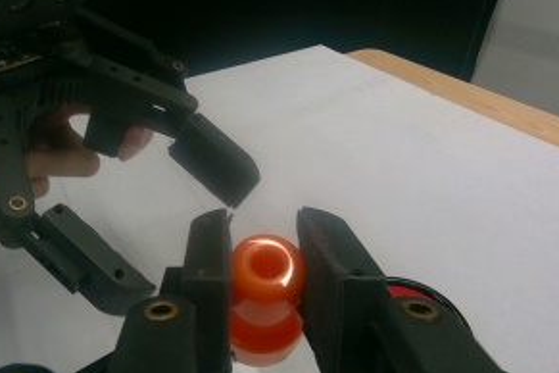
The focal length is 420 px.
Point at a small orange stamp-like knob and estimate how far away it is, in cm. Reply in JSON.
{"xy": [266, 258], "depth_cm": 9.4}
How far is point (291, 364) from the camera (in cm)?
21.8
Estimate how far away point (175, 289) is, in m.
0.081
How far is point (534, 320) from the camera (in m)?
0.229
